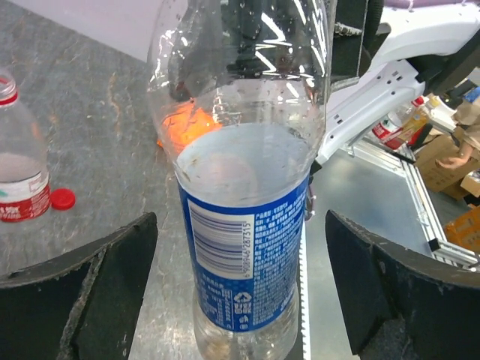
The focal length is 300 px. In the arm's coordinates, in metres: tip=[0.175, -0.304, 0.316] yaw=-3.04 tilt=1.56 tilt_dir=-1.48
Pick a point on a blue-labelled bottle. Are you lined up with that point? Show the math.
Blue-labelled bottle: pixel (238, 82)
Going straight down, the gripper lands at: (240, 219)
Offset right in the picture ≈ -0.031 m
Offset up in the picture ≈ -0.004 m
Picture right, in the arm's axes = (cos(yaw), sin(yaw)) = (cos(-3.04), sin(-3.04)) = (-0.995, -0.101)
Picture up, in the arm's axes = (-sin(yaw), cos(yaw)) = (0.101, -0.995)
Move = offset right * picture right + offset up * picture up = -0.031 * (-0.995, -0.101) + (-0.004) * (0.101, -0.995) = (0.030, 0.007) m
New position = tip + move = (0.175, -0.304) + (0.030, 0.007) = (0.205, -0.297) m
Distance to move = sqrt(0.030^2 + 0.007^2) = 0.031 m
Lined up (within 0.02 m)? 0.031 >= 0.02, so no
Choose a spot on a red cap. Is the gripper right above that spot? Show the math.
Red cap: pixel (62, 198)
Going straight down, the gripper lands at: (240, 219)
Offset right in the picture ≈ -0.156 m
Offset up in the picture ≈ 0.168 m
Picture right, in the arm's axes = (cos(yaw), sin(yaw)) = (cos(-3.04), sin(-3.04)) = (-0.995, -0.101)
Picture up, in the arm's axes = (-sin(yaw), cos(yaw)) = (0.101, -0.995)
Move = offset right * picture right + offset up * picture up = -0.156 * (-0.995, -0.101) + 0.168 * (0.101, -0.995) = (0.172, -0.151) m
New position = tip + move = (0.175, -0.304) + (0.172, -0.151) = (0.347, -0.455) m
Distance to move = sqrt(0.172^2 + (-0.151)^2) = 0.229 m
Lined up (within 0.02 m)? 0.229 >= 0.02, so no
